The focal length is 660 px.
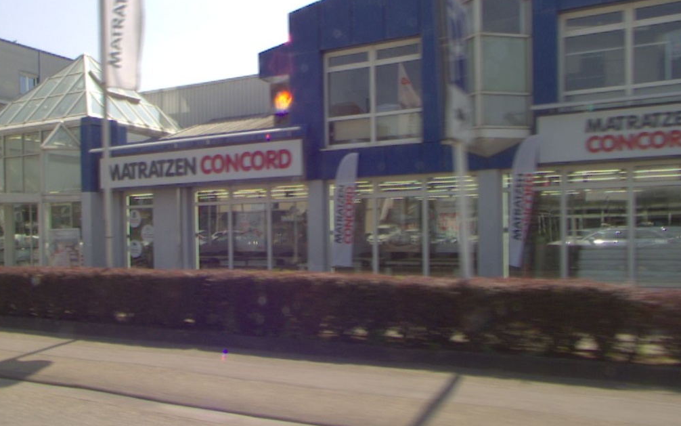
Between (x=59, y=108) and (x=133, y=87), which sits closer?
(x=133, y=87)

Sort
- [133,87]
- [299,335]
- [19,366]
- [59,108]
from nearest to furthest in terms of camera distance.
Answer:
[19,366] → [299,335] → [133,87] → [59,108]

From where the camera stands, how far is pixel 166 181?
17368mm

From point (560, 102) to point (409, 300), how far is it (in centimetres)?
804

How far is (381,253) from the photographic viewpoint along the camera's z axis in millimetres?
19298

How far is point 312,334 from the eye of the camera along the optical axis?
8059 millimetres

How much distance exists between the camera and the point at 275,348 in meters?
8.02

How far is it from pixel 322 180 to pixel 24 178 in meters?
9.71

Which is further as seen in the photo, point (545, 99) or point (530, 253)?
point (530, 253)

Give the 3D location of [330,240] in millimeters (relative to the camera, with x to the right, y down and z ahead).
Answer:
(-270, 657, 16317)

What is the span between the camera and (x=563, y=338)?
7053 mm

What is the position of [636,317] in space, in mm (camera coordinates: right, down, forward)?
(2809, 979, 6884)

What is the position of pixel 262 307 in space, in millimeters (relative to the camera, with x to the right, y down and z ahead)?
(-992, 1148, 8348)

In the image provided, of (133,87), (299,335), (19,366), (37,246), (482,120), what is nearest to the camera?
(19,366)

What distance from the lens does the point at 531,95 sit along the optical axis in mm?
14370

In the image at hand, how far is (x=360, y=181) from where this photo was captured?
52.7 feet

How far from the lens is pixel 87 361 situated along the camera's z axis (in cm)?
745

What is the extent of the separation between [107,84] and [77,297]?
3.12 m

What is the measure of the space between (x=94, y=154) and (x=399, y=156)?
8.76m

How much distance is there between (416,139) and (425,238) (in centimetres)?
217

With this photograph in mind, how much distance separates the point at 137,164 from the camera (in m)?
17.6

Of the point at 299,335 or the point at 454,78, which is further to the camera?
the point at 299,335

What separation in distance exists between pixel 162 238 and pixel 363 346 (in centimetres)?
1160
